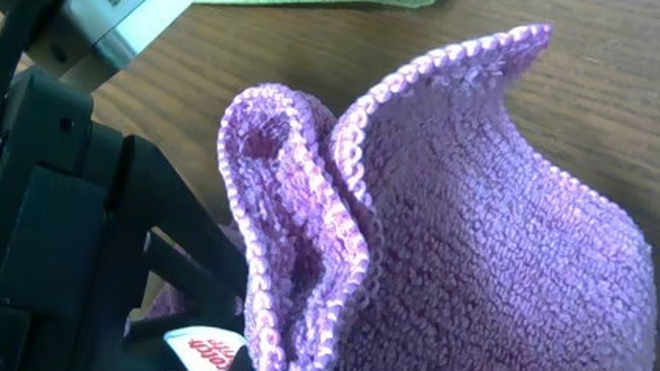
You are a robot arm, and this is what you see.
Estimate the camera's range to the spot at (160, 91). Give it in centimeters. around 28.1 centimeters
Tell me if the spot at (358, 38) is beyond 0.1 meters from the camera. yep
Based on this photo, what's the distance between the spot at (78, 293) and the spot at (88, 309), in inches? around 0.2 inches
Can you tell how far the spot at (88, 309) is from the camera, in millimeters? around 102 millimeters
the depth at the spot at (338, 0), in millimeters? around 265 millimeters
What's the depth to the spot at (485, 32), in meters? around 0.247 meters
